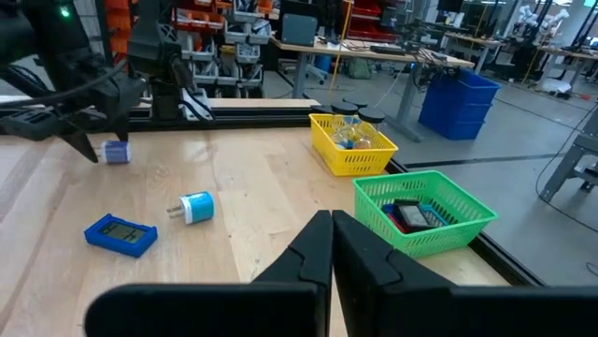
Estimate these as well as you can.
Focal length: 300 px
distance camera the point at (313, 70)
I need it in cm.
378.4 centimeters
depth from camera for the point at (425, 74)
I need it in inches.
113.7 inches
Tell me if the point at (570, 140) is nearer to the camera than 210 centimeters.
no
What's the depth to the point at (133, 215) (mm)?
368 millimeters
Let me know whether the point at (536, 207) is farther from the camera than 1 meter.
yes
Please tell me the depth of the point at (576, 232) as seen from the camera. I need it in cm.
187.9 centimeters
